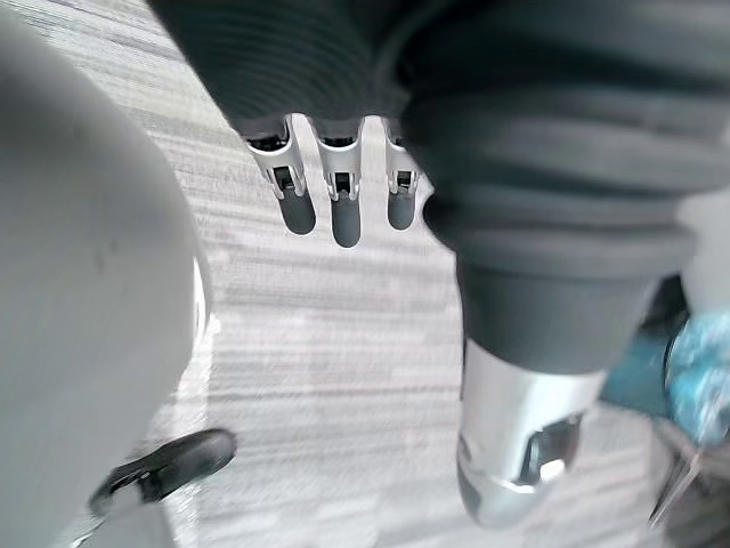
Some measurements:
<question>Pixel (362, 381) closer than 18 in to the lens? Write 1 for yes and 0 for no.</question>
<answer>0</answer>
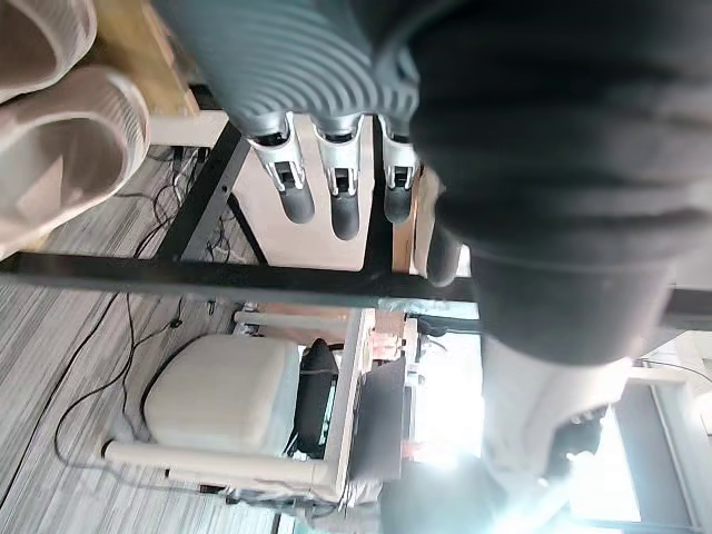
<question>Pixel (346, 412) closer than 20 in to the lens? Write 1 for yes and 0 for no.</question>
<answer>0</answer>
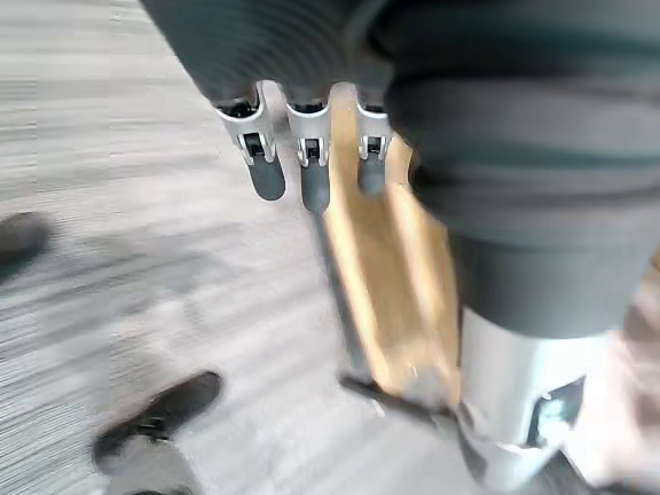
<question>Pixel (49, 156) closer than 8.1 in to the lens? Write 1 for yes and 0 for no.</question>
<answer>0</answer>
